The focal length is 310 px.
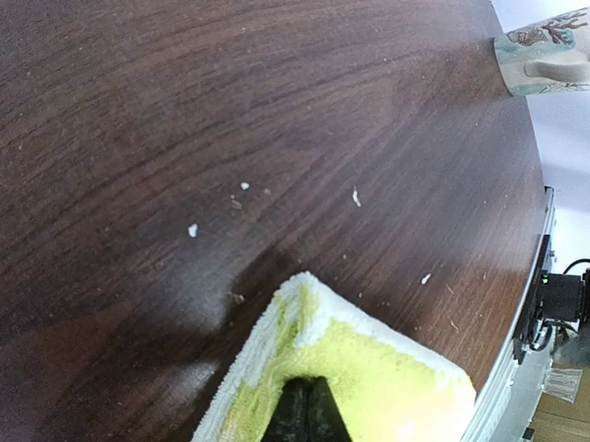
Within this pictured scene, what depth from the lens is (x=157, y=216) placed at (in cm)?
7.9

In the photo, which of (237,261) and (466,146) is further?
(466,146)

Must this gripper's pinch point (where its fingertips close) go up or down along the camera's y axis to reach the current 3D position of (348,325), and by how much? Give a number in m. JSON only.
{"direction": "up", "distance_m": 0.024}

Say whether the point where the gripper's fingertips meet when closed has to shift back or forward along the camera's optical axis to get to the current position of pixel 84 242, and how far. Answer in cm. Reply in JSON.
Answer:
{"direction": "back", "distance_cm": 2.6}

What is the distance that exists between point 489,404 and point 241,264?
331 mm

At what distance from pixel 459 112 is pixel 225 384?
0.211 meters

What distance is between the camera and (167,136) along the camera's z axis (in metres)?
0.080

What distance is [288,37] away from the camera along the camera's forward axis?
10.3 centimetres

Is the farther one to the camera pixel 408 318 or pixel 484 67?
pixel 484 67

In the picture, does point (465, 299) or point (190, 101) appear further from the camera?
point (465, 299)

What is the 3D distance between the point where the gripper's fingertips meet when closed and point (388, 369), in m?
0.029

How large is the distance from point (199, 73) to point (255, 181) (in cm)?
4.0

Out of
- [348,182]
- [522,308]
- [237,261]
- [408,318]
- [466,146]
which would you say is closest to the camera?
[237,261]

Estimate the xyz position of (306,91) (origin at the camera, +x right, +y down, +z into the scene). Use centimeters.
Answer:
(0.1, -5.2, 10.8)

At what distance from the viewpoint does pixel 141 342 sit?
0.076 metres

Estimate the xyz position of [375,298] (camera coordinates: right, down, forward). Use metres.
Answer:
(0.032, 0.031, 0.134)

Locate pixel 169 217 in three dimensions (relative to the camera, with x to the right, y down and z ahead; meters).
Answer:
(-0.037, -0.004, 0.081)

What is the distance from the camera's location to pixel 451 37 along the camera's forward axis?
0.187m

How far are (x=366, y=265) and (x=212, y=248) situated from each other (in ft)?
0.220

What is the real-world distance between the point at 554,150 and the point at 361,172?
47.5cm

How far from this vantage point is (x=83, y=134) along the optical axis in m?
0.066

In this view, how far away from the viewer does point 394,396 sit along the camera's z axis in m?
0.099

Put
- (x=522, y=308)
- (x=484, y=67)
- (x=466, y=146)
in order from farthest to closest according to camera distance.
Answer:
(x=522, y=308), (x=484, y=67), (x=466, y=146)

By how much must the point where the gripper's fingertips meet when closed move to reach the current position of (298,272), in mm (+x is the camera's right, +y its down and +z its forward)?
(-3, -38, 15)

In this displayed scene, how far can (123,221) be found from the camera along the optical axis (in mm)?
74

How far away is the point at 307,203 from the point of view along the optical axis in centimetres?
11.0

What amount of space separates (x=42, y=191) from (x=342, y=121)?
10.7cm
